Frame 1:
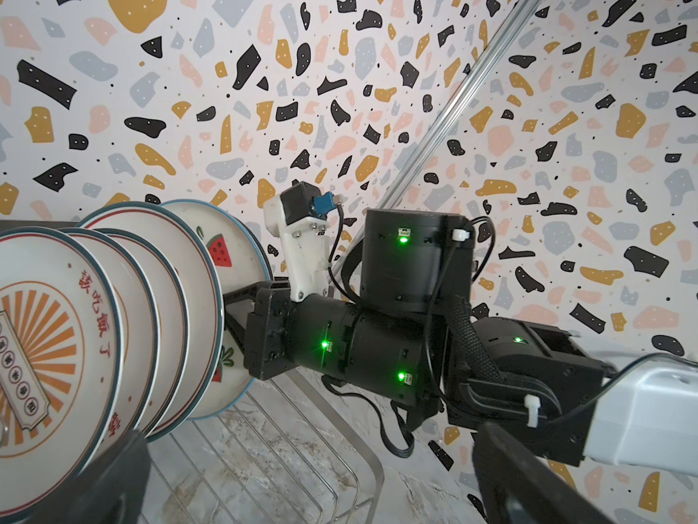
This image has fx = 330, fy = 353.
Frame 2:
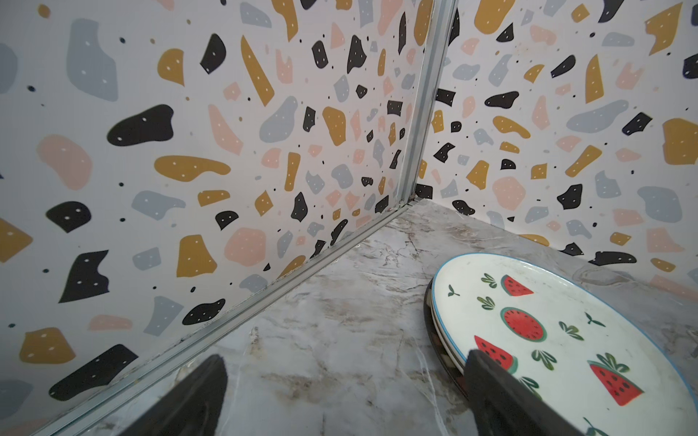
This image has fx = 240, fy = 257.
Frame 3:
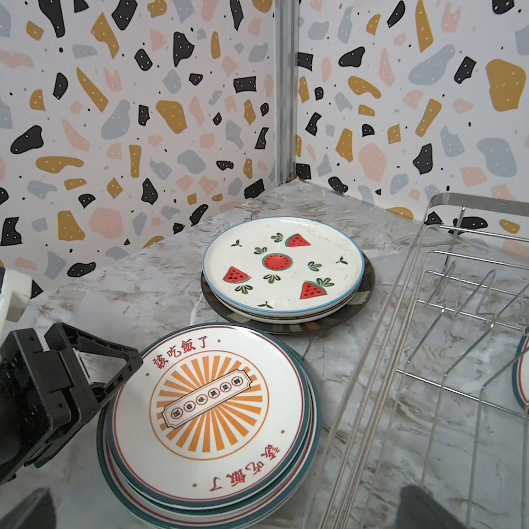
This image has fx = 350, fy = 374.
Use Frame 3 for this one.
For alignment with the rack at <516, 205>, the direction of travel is right.
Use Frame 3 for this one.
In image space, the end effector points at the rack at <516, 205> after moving up.
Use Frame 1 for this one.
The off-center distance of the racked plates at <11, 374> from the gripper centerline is 211 millimetres to the left.
